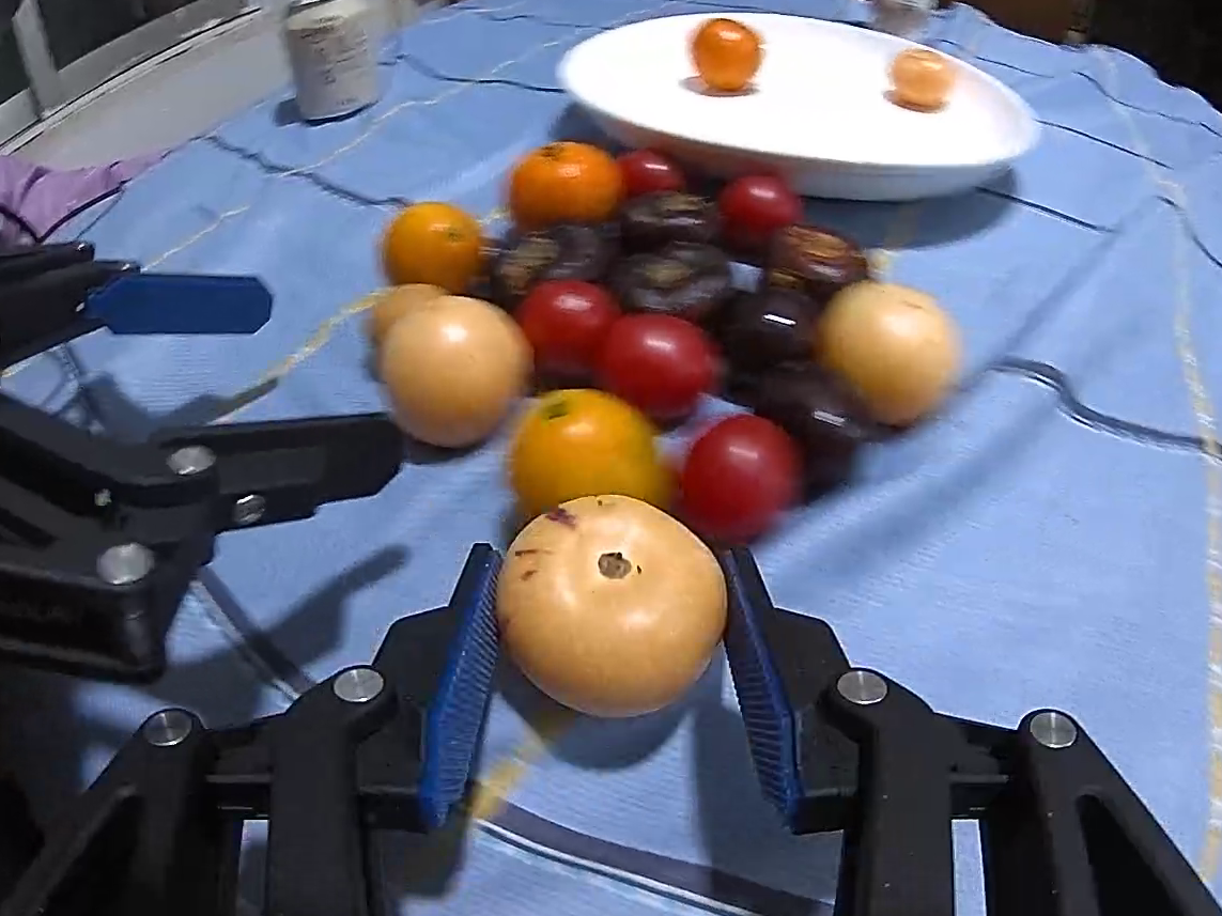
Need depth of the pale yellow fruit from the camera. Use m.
Relative to the camera, the pale yellow fruit sits at a depth of 0.101 m.
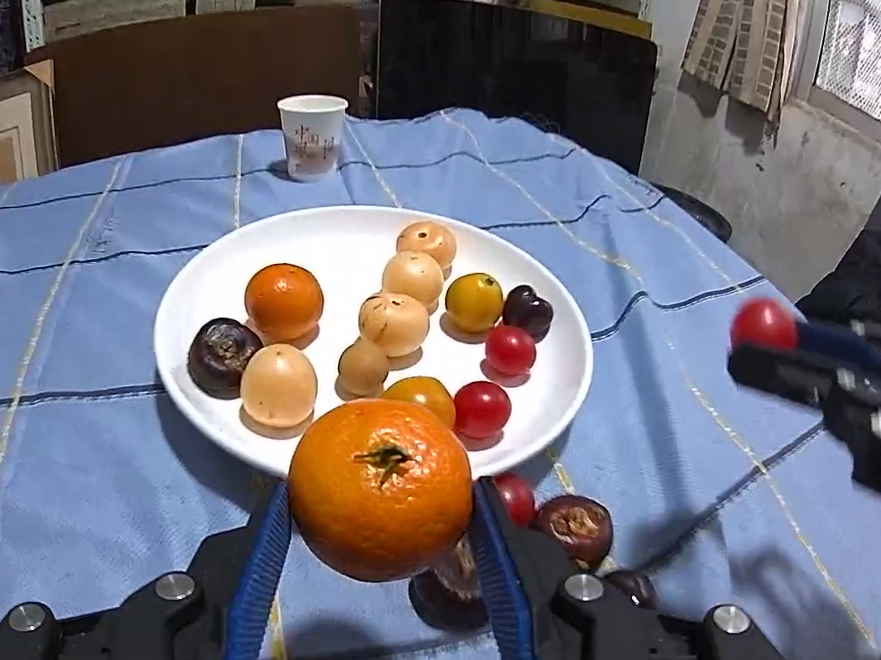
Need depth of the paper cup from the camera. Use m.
Relative to the camera, the paper cup sits at a depth of 0.477 m.
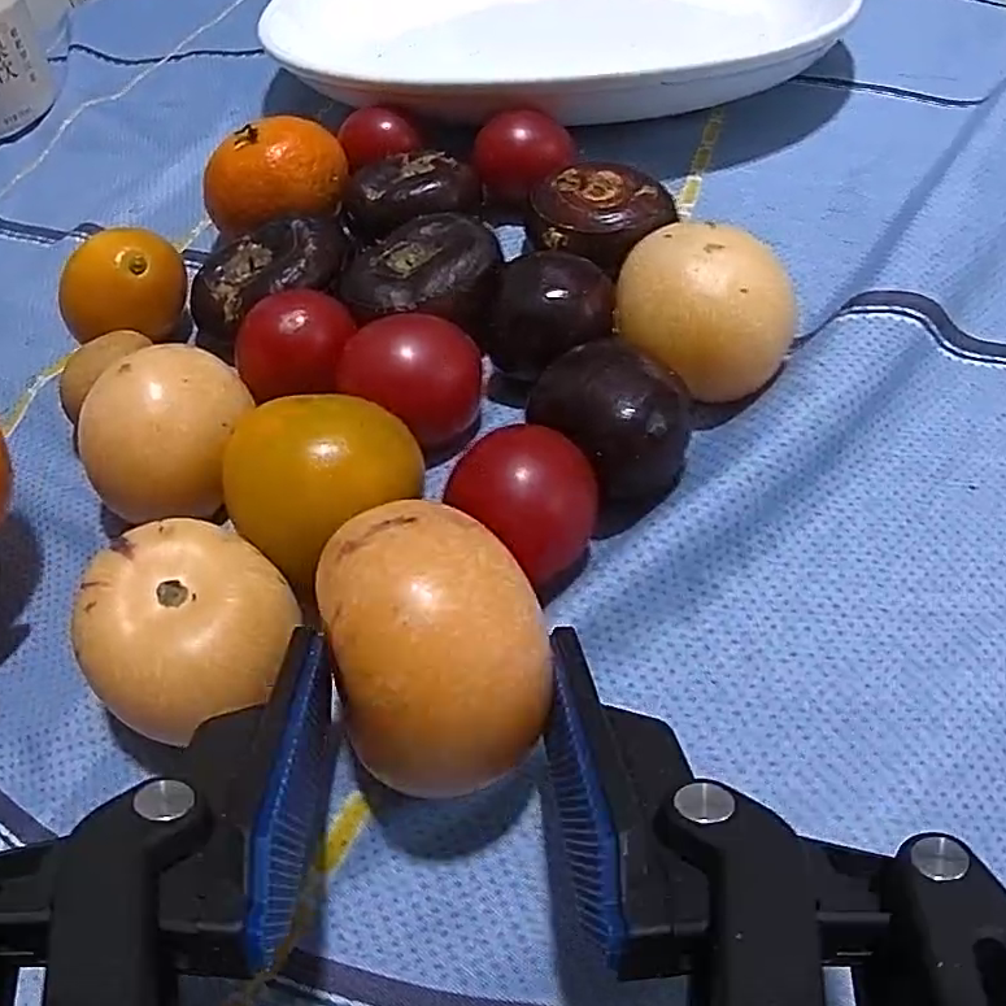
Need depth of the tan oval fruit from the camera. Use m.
Relative to the camera, the tan oval fruit sits at a depth of 0.102 m.
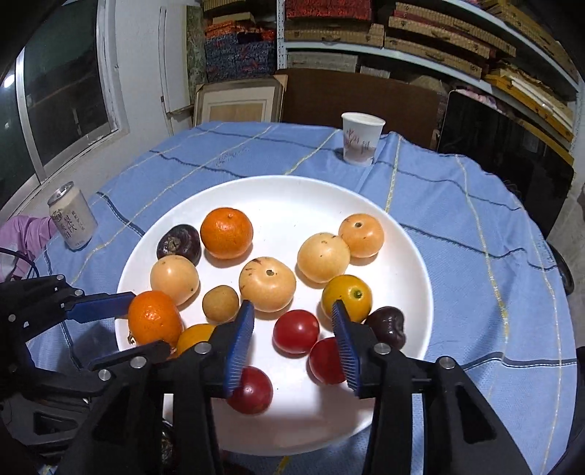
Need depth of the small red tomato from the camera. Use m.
Relative to the camera, the small red tomato sits at a depth of 0.134 m.
